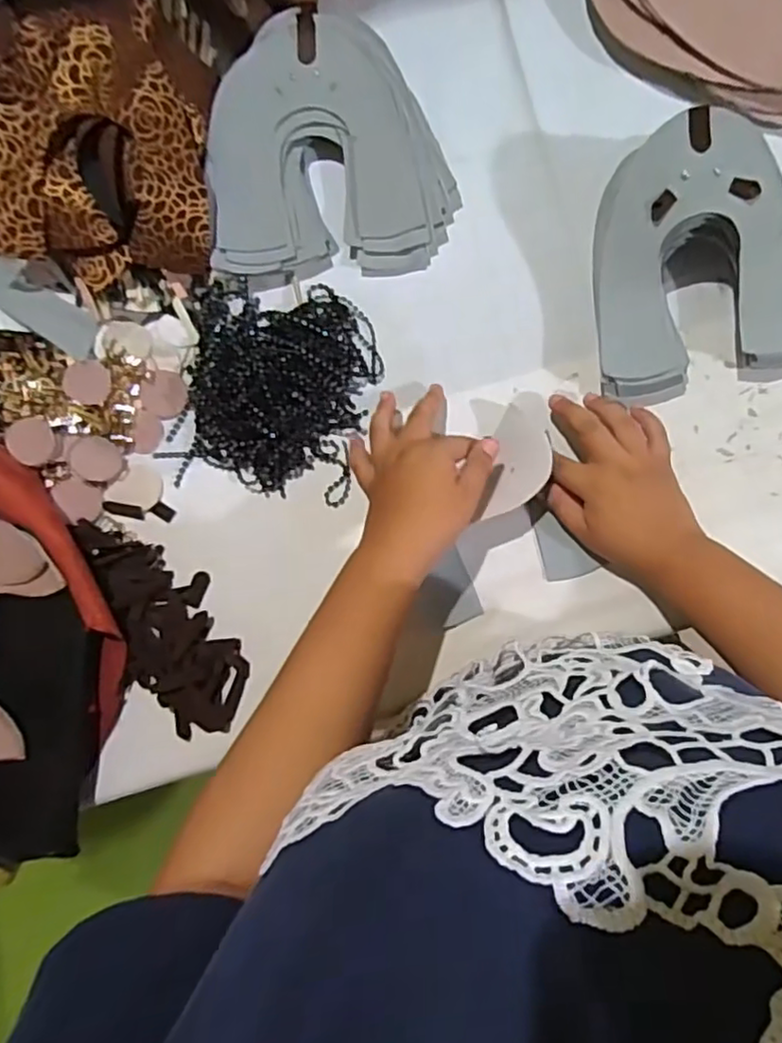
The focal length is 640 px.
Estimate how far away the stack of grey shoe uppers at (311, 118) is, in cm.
49.3
